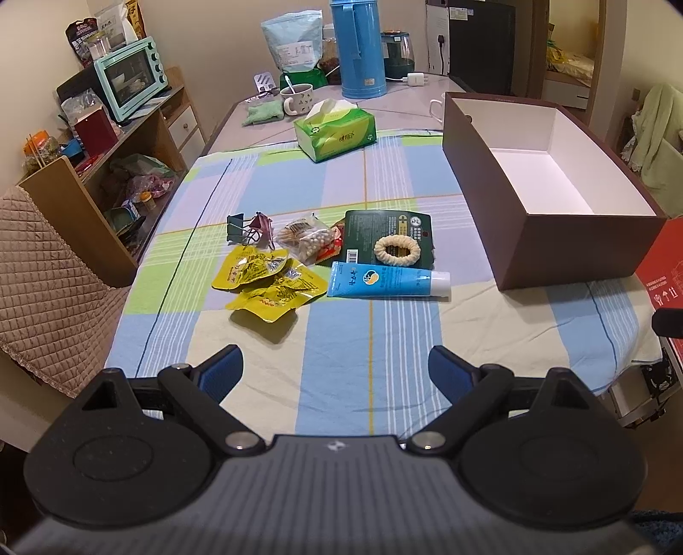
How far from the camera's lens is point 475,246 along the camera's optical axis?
39.0cm

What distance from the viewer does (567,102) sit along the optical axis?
2265mm

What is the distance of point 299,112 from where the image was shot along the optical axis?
2.432 feet

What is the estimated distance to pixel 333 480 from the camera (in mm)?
49

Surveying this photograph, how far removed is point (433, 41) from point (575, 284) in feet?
4.06

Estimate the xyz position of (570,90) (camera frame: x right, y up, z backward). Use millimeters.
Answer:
(2382, 1847, -2155)

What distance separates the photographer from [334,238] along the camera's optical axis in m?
0.40

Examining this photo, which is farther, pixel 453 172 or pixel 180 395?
pixel 453 172

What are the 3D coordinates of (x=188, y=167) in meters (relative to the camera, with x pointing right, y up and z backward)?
(-0.693, 0.496, -1.328)

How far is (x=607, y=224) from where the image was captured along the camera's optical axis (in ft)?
0.82

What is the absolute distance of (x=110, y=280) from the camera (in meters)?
0.93

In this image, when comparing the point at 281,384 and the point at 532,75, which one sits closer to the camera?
the point at 281,384

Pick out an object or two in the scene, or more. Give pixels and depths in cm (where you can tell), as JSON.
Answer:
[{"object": "yellow packets", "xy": [275, 286], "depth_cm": 36.4}, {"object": "blue tube", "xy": [386, 280], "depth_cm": 35.3}, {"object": "desk", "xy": [265, 367], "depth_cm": 32.2}, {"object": "cream ring", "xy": [396, 251]}, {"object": "green card", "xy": [386, 229], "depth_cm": 38.6}]

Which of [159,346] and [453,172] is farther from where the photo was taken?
[453,172]

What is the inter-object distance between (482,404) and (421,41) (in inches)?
61.69

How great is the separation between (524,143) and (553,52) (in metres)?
3.09

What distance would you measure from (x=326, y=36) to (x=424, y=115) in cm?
43.9

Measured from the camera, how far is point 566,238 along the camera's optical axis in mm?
272
